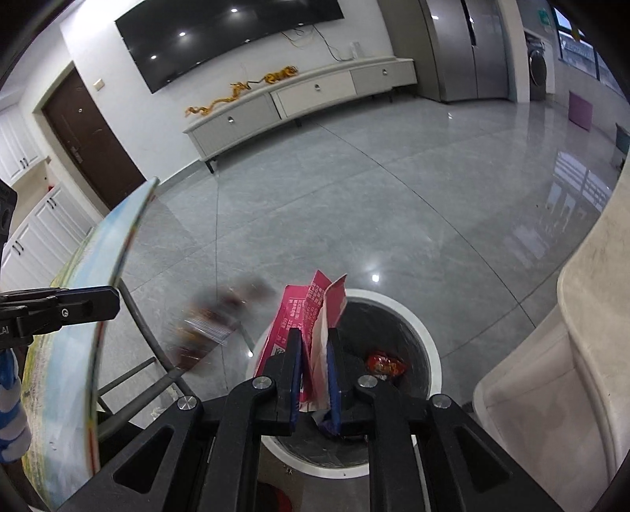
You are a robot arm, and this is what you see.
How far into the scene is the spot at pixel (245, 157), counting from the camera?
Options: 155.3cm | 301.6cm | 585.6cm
155.3cm

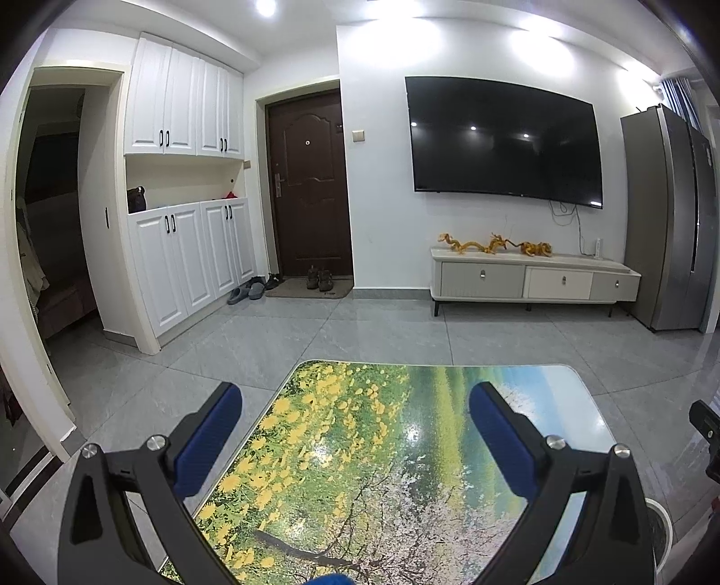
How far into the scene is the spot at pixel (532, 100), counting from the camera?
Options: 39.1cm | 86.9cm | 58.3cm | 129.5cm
129.5cm

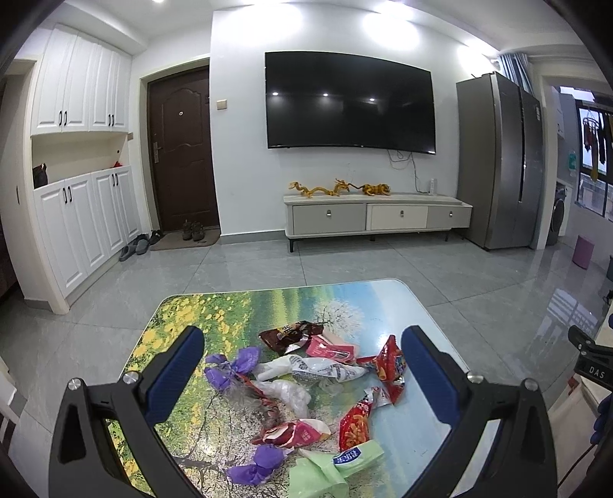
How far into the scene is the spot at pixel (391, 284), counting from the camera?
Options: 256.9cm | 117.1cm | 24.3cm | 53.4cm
53.4cm

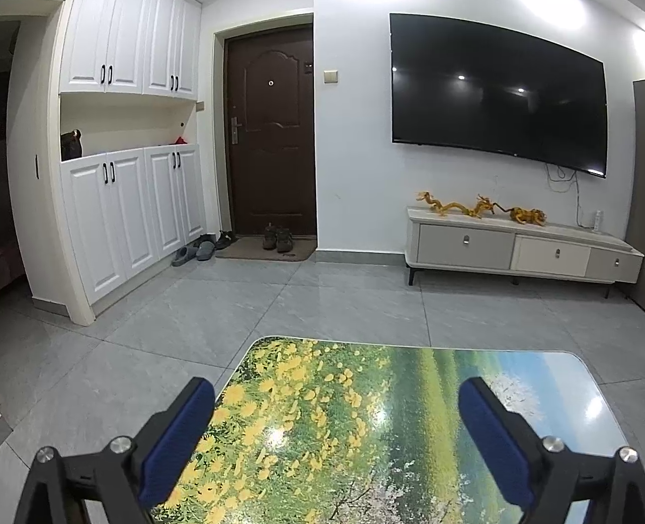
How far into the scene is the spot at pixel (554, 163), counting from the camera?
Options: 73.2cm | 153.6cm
153.6cm

